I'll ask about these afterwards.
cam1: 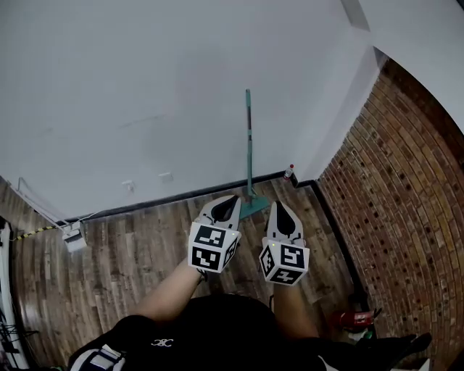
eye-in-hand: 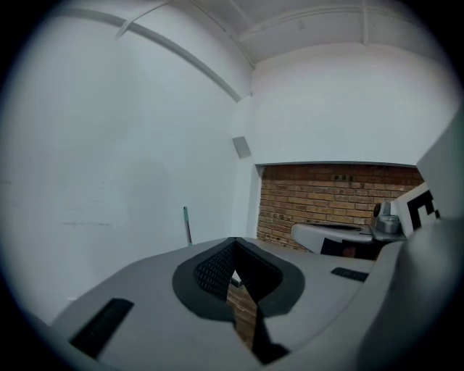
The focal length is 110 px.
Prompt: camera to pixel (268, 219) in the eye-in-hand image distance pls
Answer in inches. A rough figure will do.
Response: 41

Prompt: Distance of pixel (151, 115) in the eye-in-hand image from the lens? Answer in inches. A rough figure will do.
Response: 18

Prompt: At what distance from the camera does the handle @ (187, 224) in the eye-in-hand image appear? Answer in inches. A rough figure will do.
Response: 27

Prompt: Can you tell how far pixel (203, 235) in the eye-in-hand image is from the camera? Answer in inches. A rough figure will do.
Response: 31

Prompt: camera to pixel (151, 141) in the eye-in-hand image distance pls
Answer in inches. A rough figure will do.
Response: 19

